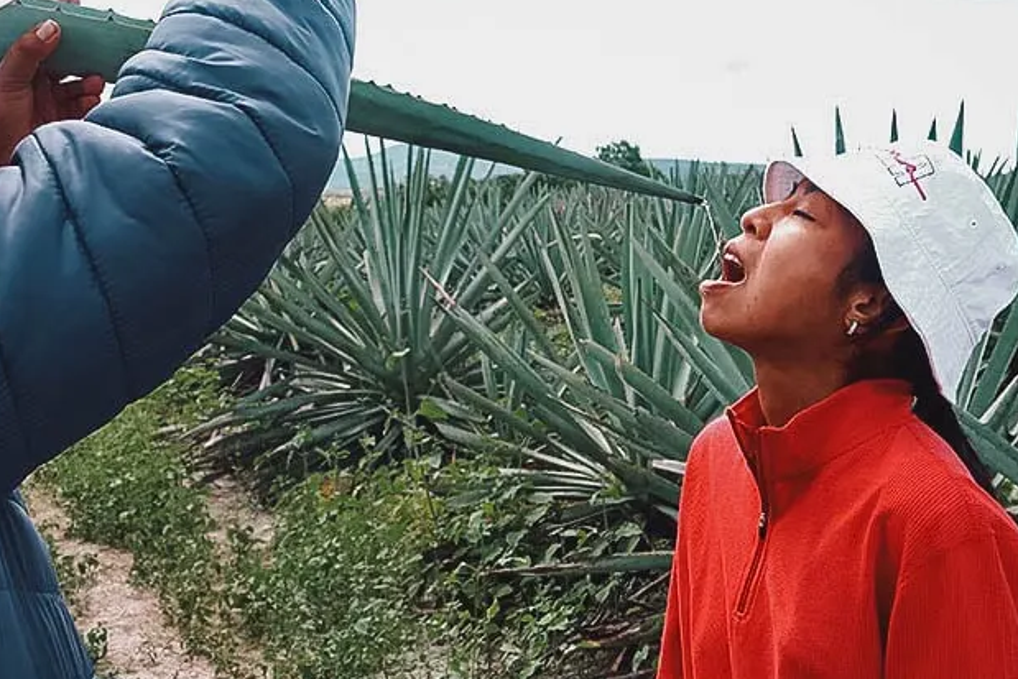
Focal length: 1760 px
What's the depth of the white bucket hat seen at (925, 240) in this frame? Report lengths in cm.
151.3cm

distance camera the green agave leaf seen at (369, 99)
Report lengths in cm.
140.2cm

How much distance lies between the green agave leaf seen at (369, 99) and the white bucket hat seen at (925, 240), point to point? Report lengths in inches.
19.8in

